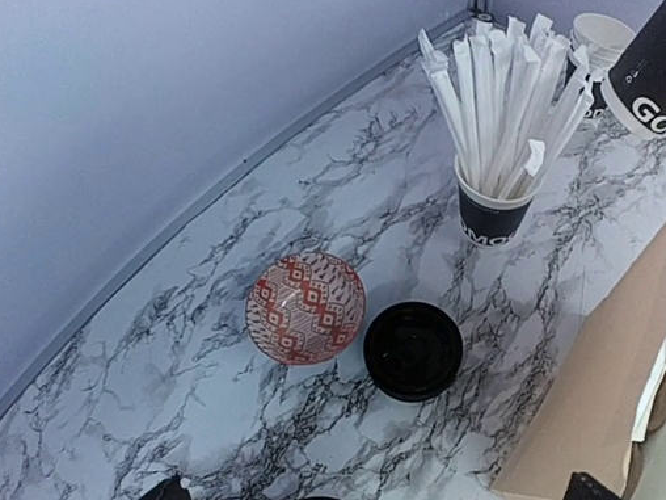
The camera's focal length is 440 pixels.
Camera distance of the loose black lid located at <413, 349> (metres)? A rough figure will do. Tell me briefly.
Looks like 0.40 meters.

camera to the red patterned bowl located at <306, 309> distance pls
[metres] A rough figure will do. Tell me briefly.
About 0.47 meters.

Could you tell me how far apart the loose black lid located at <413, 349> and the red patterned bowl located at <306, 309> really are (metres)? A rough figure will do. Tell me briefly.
About 0.13 meters.

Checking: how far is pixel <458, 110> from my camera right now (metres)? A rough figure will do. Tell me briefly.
About 0.36 meters.

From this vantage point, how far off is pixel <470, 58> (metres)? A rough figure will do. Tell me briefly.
Pixel <470, 58> sits about 0.34 meters away.

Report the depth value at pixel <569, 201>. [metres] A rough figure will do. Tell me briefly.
I'd estimate 0.48 meters.

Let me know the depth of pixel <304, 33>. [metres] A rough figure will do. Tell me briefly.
About 0.56 meters from the camera.

